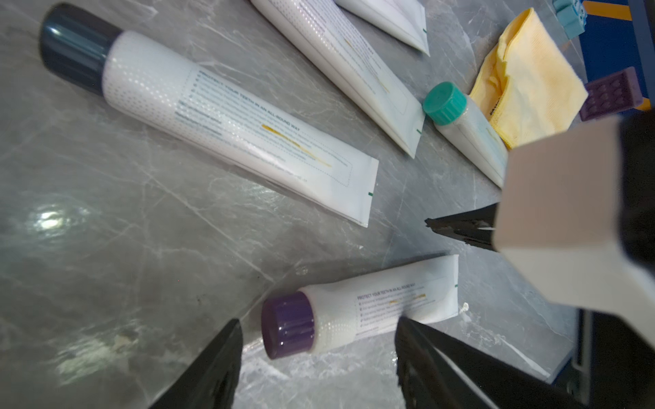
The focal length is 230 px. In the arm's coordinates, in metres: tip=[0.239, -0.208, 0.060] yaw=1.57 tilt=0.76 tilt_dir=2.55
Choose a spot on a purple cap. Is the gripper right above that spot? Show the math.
Purple cap: at (289, 325)
Going straight down, the gripper lands at: (298, 312)
Error right in the picture ≈ -0.004 m
Error up in the picture ≈ -0.005 m
Picture right, in the arm's axes = (cos(yaw), sin(yaw)) = (cos(1.57), sin(1.57)) = (0.001, 1.000)
Picture up, in the arm's axes = (-sin(yaw), cos(yaw)) = (-1.000, 0.001)
Move = error right × picture right + error up × picture up = -0.004 × (0.001, 1.000) + (-0.005) × (-1.000, 0.001) = (0.005, -0.004) m
Goal = tip + move = (0.239, -0.208) + (0.005, -0.004) = (0.244, -0.212) m
Length of the move = √(0.005² + (-0.004)²) = 0.006 m
Lined up (within 0.02 m)? 0.006 < 0.02, so yes
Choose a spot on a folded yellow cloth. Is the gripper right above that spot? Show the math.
Folded yellow cloth: at (524, 80)
Going straight down, the gripper lands at: (298, 312)
Error right in the picture ≈ 0.290 m
Error up in the picture ≈ 0.207 m
Picture right, in the arm's axes = (cos(yaw), sin(yaw)) = (cos(1.57), sin(1.57)) = (0.001, 1.000)
Picture up, in the arm's axes = (-sin(yaw), cos(yaw)) = (-1.000, 0.001)
Move = error right × picture right + error up × picture up = 0.290 × (0.001, 1.000) + 0.207 × (-1.000, 0.001) = (-0.207, 0.290) m
Goal = tip + move = (0.239, -0.208) + (-0.207, 0.290) = (0.032, 0.082) m
Length of the move = √((-0.207)² + 0.290²) = 0.356 m
Lined up (within 0.02 m)? 0.356 ≥ 0.02, so no
